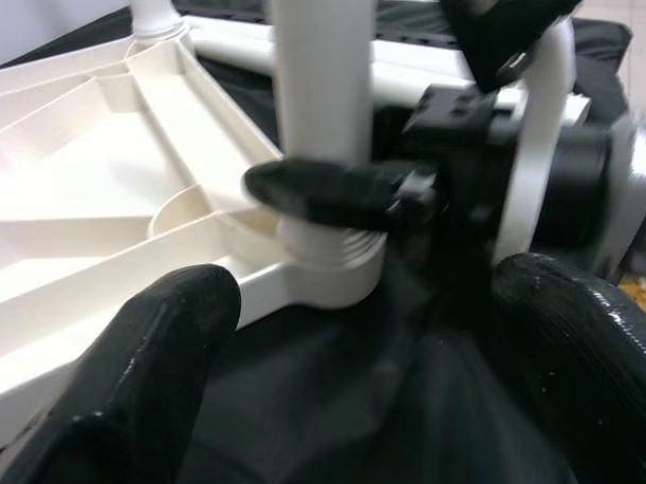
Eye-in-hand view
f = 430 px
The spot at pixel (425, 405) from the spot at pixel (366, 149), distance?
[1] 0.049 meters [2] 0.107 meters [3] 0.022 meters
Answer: [2] 0.107 meters
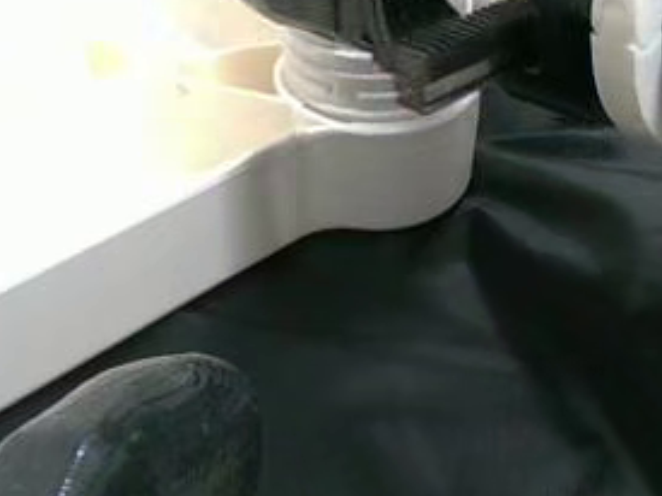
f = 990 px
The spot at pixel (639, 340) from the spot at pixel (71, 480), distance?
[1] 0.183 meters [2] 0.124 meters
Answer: [1] 0.183 meters
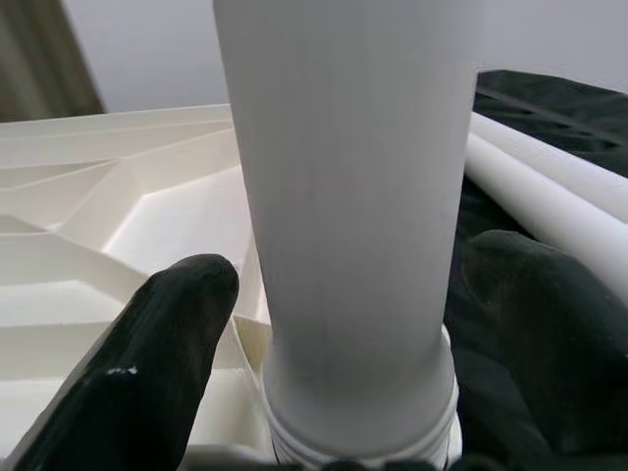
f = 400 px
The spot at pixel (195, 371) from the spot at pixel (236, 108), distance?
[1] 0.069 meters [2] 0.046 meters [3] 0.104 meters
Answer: [2] 0.046 meters
